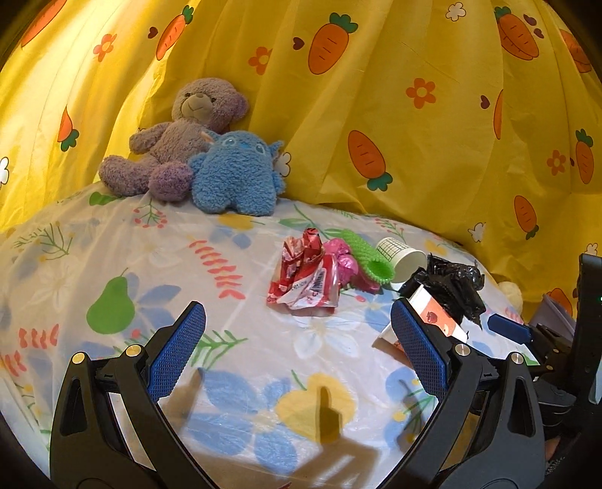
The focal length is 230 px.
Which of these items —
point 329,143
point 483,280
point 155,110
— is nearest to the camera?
point 483,280

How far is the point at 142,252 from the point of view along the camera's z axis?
9.88 inches

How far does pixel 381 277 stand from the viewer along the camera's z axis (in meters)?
0.288

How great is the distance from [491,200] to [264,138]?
1.908 feet

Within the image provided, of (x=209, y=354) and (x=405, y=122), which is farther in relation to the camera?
(x=405, y=122)

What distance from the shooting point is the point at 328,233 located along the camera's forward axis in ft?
1.395

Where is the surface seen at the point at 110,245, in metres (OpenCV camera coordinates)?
(-0.251, 0.008, 0.231)

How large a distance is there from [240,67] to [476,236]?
29.31 inches

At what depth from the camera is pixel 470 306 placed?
222 mm

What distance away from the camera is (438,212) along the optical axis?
0.485m

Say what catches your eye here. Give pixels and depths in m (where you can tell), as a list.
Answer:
- orange cup [429, 320]
- red-white wrapper [307, 276]: 0.222 m
- blue plush toy [237, 172]: 0.397 m
- yellow carrot curtain [414, 131]: 0.446 m
- purple teddy bear [181, 138]: 0.444 m

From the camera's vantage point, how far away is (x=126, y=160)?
1.181ft

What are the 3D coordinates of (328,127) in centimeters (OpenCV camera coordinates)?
(6.0, -21.8, 40.7)

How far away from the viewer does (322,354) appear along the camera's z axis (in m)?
0.195

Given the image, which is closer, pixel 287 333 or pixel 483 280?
pixel 287 333

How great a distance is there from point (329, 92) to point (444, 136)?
0.899ft

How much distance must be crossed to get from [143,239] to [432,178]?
0.581m

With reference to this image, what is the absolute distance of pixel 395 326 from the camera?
10.2cm
